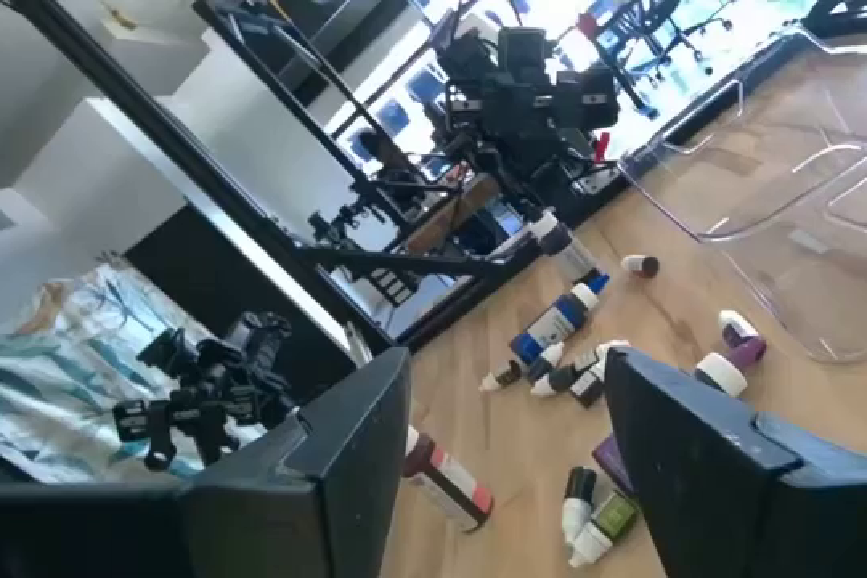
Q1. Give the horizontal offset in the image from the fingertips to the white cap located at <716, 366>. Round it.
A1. 0.13 metres to the right

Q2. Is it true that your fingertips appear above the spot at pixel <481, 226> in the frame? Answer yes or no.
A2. no

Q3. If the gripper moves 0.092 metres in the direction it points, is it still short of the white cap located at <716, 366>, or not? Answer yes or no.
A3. yes

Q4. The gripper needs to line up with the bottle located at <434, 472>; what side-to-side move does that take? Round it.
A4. 0.04 metres to the left

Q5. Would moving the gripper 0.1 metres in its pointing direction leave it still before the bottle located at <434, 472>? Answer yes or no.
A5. yes

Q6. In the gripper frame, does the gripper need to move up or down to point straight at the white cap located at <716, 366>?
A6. down

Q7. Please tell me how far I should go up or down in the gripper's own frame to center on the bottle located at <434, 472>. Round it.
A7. 0.20 metres down

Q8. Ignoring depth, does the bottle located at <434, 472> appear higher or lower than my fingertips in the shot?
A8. lower

